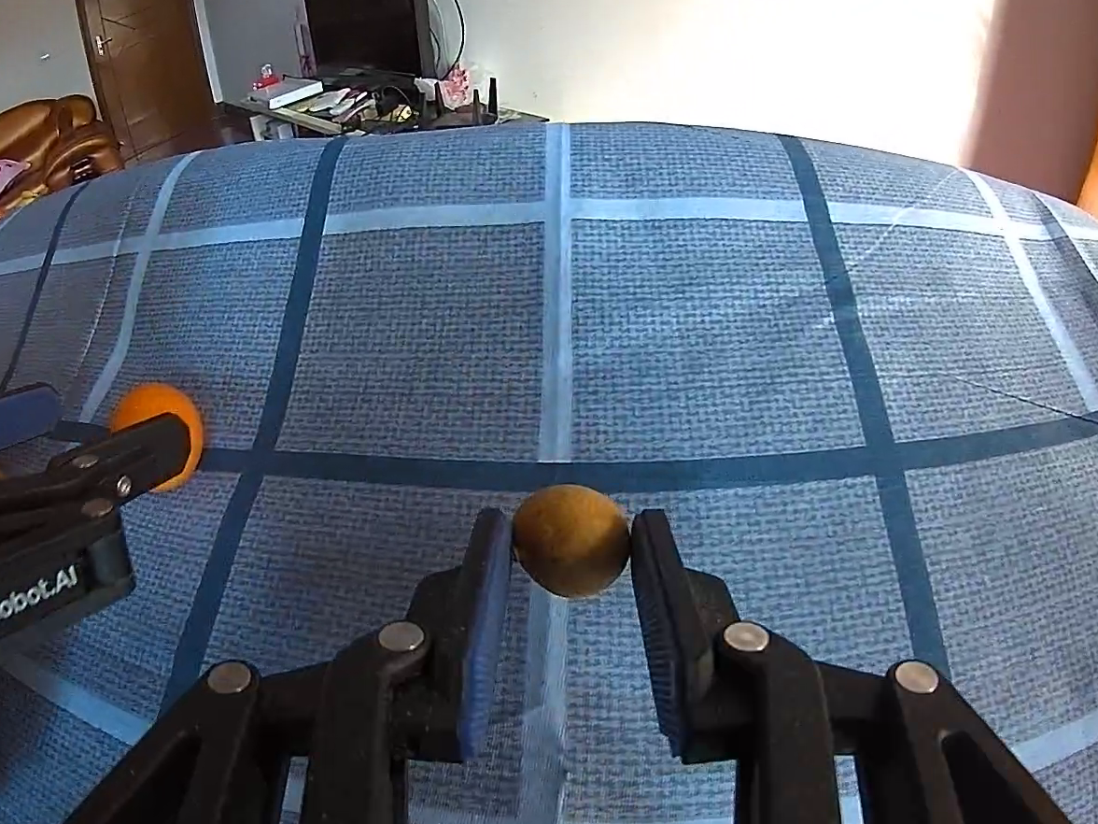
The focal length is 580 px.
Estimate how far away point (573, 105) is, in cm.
135.3
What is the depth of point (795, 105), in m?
0.972
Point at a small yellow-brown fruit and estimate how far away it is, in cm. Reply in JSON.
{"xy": [571, 538], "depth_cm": 11.6}
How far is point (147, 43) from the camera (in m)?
2.638
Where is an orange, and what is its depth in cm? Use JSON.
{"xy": [141, 404], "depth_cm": 15.9}
